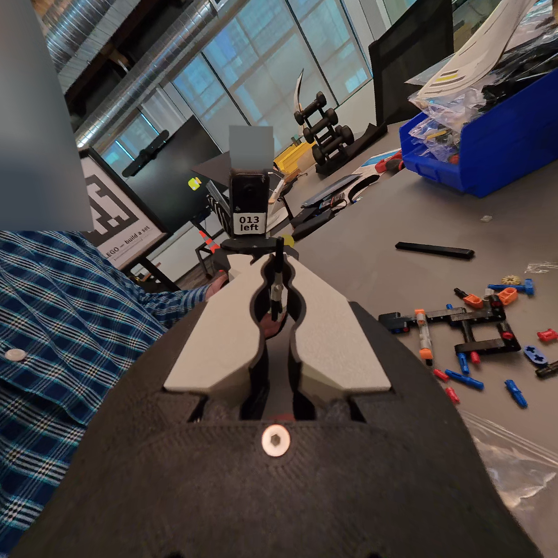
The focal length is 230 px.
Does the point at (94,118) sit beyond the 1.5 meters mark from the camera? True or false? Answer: True
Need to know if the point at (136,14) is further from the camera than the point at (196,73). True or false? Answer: False
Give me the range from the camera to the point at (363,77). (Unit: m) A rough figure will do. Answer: 4.3 meters
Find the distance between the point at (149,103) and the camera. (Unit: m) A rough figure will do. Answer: 3.9 meters
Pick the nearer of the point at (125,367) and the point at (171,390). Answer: The point at (171,390)
